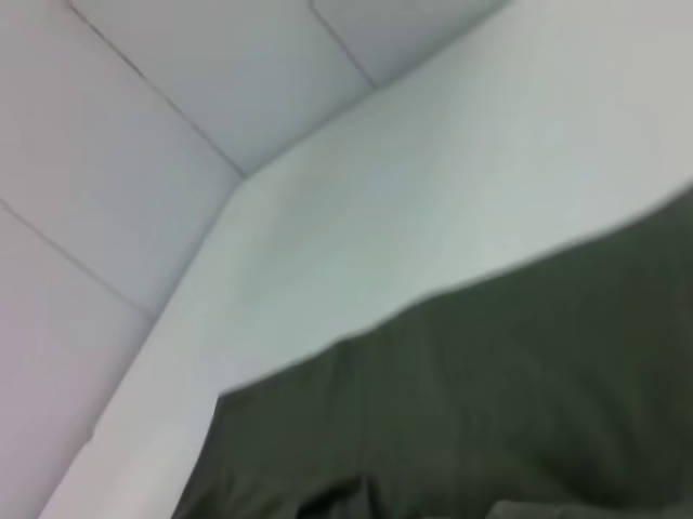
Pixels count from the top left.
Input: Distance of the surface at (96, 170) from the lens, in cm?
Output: Its depth is about 109.5 cm.
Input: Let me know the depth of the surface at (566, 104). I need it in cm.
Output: The camera is 62.0 cm from the surface at (566, 104).
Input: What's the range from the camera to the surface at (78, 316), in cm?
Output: It's roughly 100.9 cm from the lens.
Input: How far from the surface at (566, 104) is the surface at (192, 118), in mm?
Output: ~804 mm
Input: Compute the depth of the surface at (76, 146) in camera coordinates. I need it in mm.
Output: Close to 1078 mm.
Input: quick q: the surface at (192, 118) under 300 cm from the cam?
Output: Yes.
